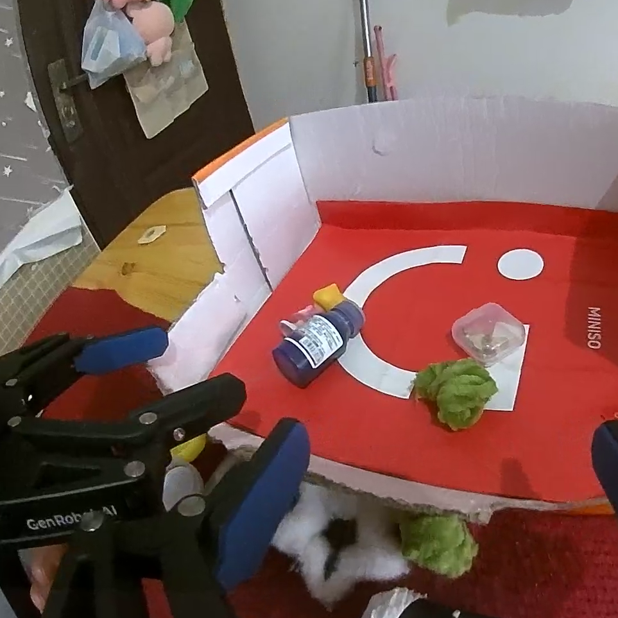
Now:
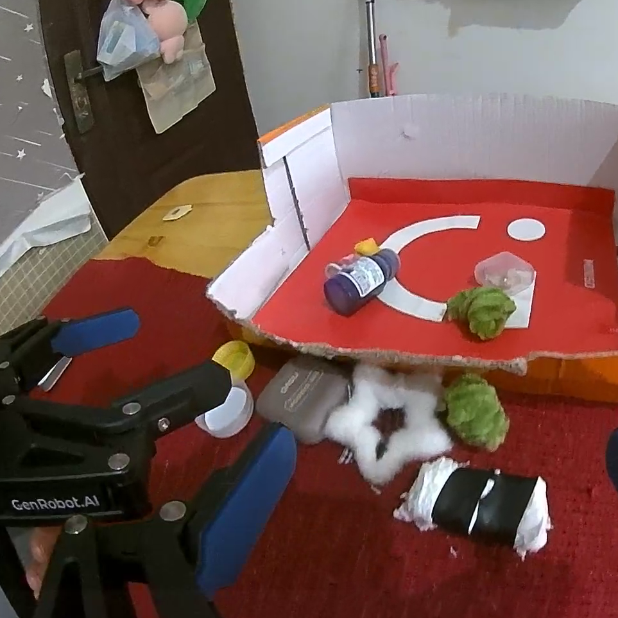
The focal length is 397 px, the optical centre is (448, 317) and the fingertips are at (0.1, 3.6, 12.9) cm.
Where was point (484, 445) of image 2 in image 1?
[446, 575]
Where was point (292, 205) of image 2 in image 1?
[246, 243]
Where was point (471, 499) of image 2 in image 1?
out of view
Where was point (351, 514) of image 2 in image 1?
out of view
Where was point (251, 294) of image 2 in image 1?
[202, 353]
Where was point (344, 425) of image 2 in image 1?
[289, 537]
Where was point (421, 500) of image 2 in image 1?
out of view
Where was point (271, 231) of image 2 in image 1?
[221, 279]
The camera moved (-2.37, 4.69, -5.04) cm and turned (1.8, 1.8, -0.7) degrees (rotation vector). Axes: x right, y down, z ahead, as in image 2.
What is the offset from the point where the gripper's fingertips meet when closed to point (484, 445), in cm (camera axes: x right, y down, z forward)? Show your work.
Match in image 1: (446, 575)
Lens distortion: too large to triangulate
Estimated depth ≈ 18.3 cm
Right of the camera ≈ 1.8 cm
Down from the camera ≈ 6.1 cm
Offset = (right, down, depth) - fingertips = (1.8, 6.1, 18.3) - (0.1, 3.6, 12.9) = (1.7, 2.5, 5.4) cm
Is that point where the fingertips would close? no
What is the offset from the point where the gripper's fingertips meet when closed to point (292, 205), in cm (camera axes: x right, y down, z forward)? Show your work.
Match in image 1: (246, 243)
Lens distortion: too large to triangulate
Estimated depth ≈ 30.7 cm
Right of the camera ≈ -13.1 cm
Down from the camera ≈ -9.4 cm
Offset = (right, down, depth) - fingertips = (-13.1, -9.4, 30.7) - (0.1, 3.6, 12.9) = (-13.2, -13.0, 17.8) cm
Is that point where the fingertips would close? no
